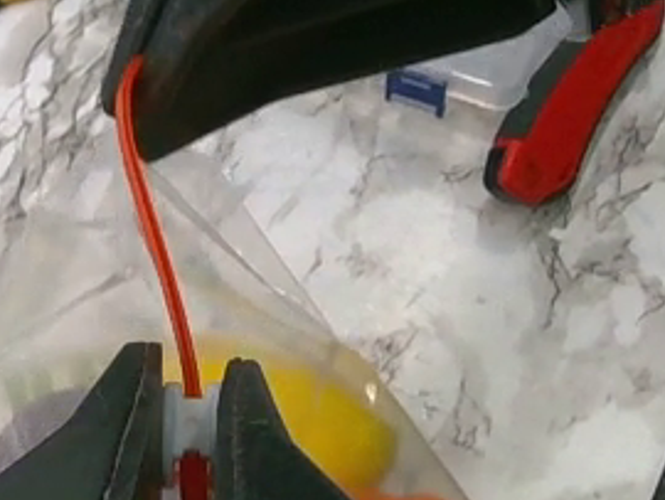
> Tell me how far into the scene the point at column 75, row 129 sits, measured from the camera. Give it in inches. A rough figure will do.
I'd say 18 inches.
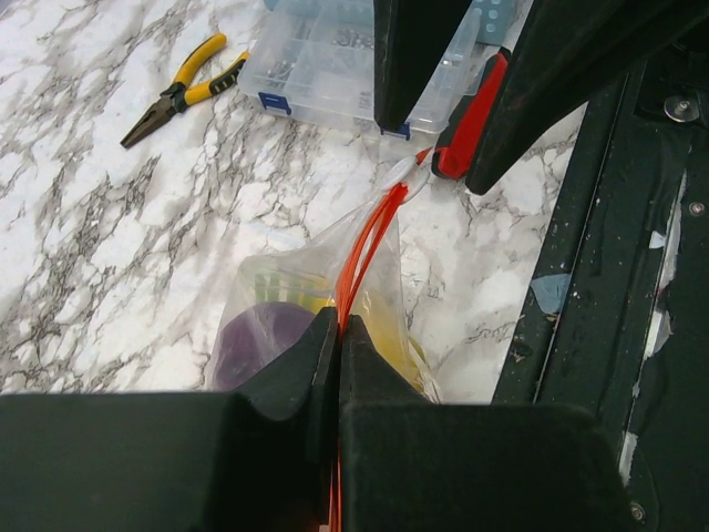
> Tell me how far into the scene the point at column 52, row 313 sits, measured from the camera. Give it in inches. A rough figure will do.
I'd say 15 inches.
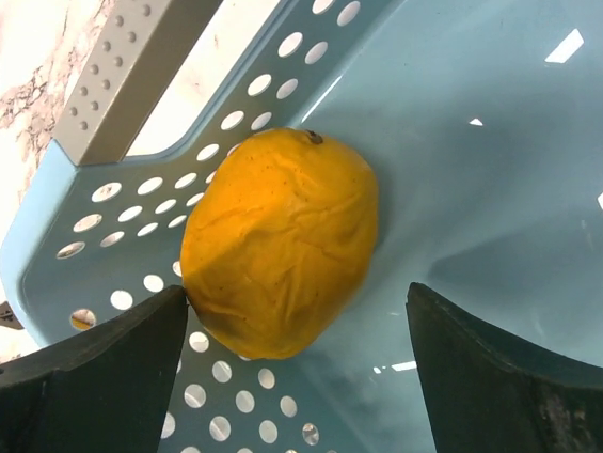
> Tell me how far into the scene the point at column 501, row 324 sits, measured from the camera. Give it in inches. A rough figure will do.
I'd say 6 inches.
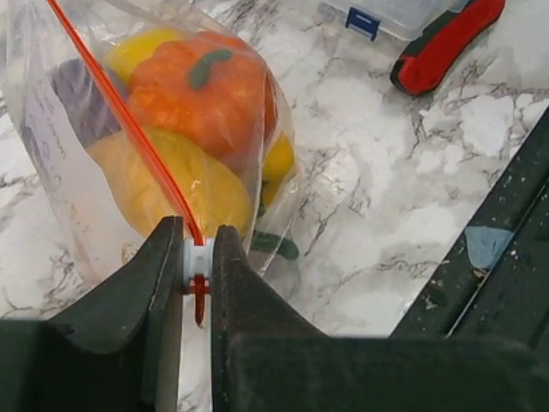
> Tell me how far into the scene the point at column 436, row 311 sits, measured from the camera. Give it in inches. A rough figure will do.
I'd say 15 inches.
